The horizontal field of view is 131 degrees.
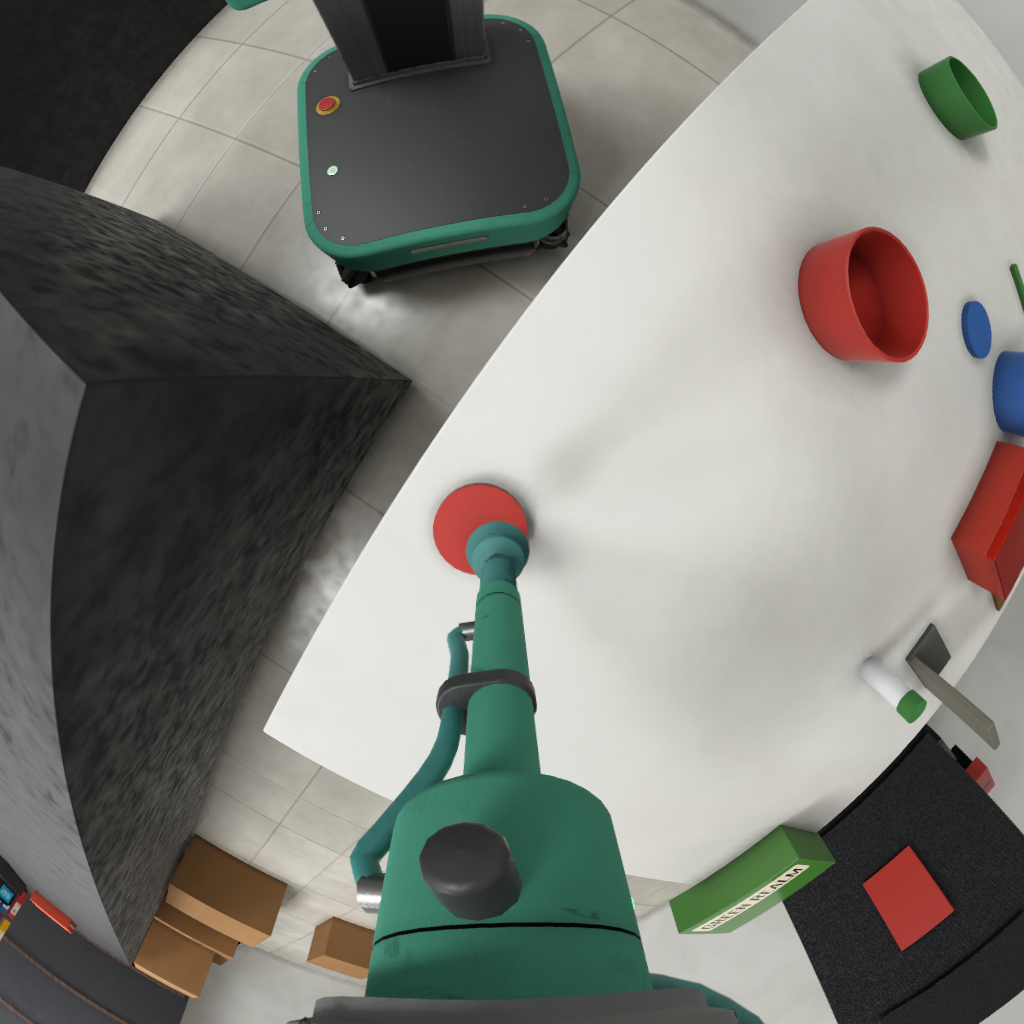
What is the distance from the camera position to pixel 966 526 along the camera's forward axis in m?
0.275

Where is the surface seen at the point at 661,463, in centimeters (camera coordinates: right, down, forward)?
(9.2, -3.0, 26.2)

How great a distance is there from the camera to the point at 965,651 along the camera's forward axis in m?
0.340

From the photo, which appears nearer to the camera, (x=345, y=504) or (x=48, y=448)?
(x=48, y=448)

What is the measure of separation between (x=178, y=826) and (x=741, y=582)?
1.853 m

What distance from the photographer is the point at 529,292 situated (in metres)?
0.901

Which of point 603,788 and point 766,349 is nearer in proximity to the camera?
point 766,349

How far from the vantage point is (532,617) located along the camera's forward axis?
11.33 inches

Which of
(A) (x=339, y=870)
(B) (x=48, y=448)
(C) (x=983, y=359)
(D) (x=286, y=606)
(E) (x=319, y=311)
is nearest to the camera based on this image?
(B) (x=48, y=448)

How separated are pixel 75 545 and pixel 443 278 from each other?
899 millimetres

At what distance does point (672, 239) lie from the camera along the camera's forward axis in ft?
0.734

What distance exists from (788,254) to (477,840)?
13.31 inches

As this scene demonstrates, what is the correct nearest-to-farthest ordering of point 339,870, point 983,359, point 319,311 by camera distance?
point 983,359 < point 319,311 < point 339,870

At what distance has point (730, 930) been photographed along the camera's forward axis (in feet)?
1.293

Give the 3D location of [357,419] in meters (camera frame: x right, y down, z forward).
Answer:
(-0.257, -0.154, 0.702)

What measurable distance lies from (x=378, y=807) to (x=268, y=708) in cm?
55.2

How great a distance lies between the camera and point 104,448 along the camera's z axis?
0.164m

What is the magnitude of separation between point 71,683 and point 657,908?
2795mm

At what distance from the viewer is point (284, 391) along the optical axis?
363 mm

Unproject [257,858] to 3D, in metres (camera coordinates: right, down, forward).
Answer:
(-1.265, 1.722, 1.485)

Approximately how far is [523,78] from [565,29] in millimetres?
523

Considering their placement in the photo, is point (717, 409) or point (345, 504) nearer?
point (717, 409)

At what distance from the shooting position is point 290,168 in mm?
775
